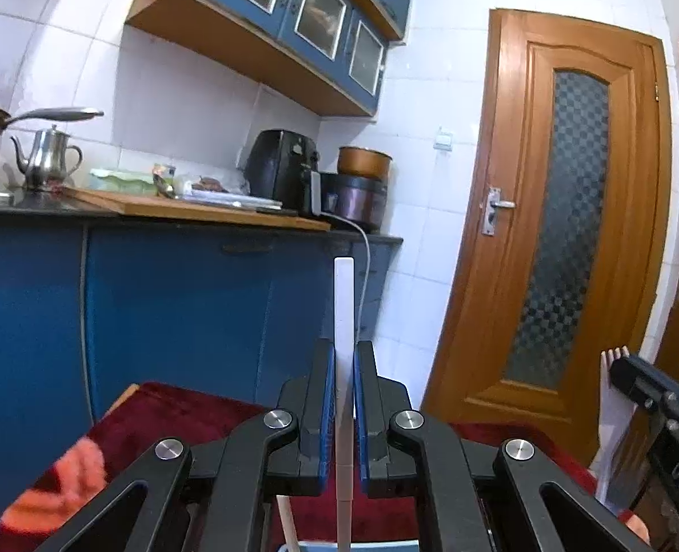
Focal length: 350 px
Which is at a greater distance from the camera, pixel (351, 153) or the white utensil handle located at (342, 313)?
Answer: pixel (351, 153)
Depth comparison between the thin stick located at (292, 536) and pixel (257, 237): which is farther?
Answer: pixel (257, 237)
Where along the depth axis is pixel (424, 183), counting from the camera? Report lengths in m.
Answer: 1.434
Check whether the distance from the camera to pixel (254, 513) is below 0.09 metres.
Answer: yes
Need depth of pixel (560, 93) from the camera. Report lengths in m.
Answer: 1.064
